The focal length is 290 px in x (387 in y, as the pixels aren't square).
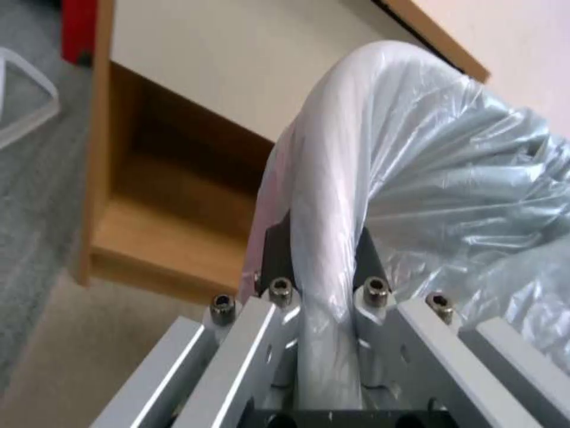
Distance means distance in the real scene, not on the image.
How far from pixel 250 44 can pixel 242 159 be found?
41.1cm

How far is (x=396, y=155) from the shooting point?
154mm

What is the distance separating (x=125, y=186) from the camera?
479mm

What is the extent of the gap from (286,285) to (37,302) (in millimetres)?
457

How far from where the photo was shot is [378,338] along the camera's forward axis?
0.290ft

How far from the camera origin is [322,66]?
301 mm

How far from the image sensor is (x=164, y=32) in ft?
0.887

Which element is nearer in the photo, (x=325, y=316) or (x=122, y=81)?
(x=325, y=316)

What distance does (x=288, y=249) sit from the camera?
0.113 metres

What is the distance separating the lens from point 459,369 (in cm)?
6.3

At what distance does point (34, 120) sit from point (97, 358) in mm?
403

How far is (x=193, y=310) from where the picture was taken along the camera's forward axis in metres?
0.492

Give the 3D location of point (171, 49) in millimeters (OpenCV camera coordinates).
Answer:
(-110, -119, 278)

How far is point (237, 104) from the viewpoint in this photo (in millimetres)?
312

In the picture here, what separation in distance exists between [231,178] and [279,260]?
21.09 inches

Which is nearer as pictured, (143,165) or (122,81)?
(122,81)

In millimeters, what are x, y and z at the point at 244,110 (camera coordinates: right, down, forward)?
(-44, -85, 316)

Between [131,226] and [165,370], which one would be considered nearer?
[165,370]

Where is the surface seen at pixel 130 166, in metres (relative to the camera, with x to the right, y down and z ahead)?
(-0.273, -0.062, 0.510)

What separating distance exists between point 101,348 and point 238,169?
372 mm

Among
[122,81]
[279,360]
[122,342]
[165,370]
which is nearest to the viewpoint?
[165,370]

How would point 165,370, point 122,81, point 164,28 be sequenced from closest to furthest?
1. point 165,370
2. point 164,28
3. point 122,81

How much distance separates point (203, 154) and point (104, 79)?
13.41 inches
